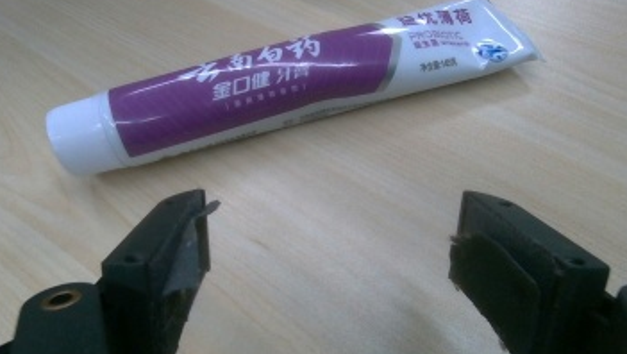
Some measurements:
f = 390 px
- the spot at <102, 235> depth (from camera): 14.2cm
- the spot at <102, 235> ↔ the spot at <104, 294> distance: 9.3cm
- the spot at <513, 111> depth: 16.8cm
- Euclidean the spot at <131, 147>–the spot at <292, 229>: 6.5cm
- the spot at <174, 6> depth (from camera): 21.5cm
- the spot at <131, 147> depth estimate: 13.7cm
